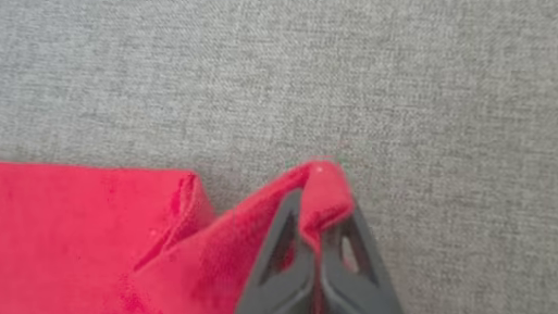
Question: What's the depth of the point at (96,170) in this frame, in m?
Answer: 0.156 m.

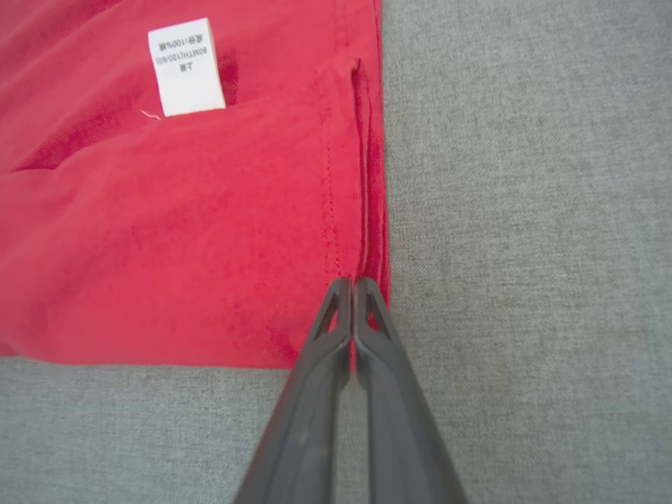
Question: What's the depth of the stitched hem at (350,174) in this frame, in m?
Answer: 0.118 m.

